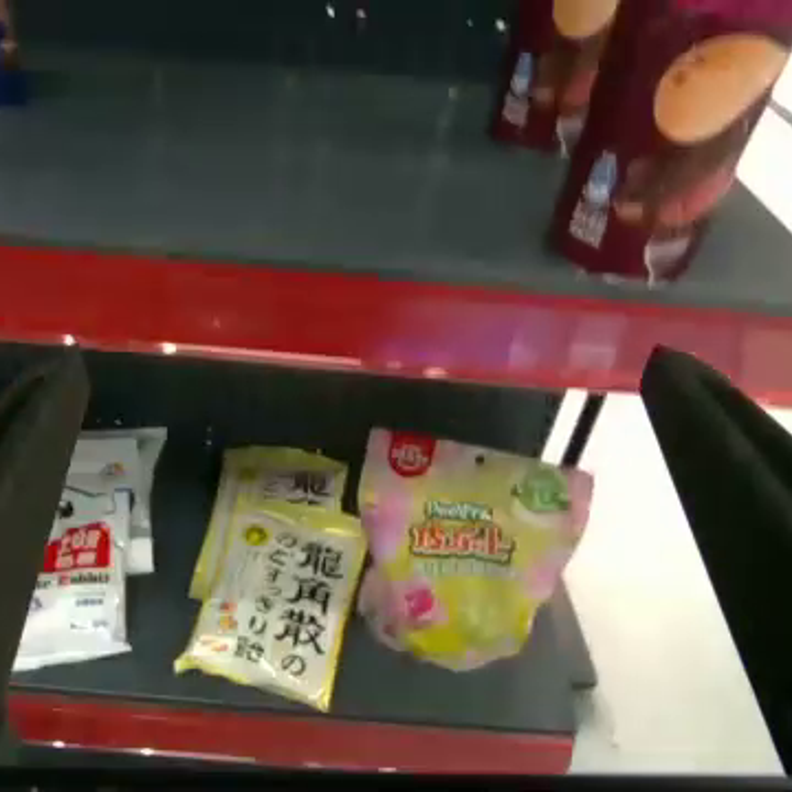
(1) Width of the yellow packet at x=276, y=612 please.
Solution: Approx. 4.8 in.
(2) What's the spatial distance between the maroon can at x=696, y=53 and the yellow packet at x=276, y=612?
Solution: Approx. 20.6 in.
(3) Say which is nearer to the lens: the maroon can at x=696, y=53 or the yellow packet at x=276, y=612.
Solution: The maroon can.
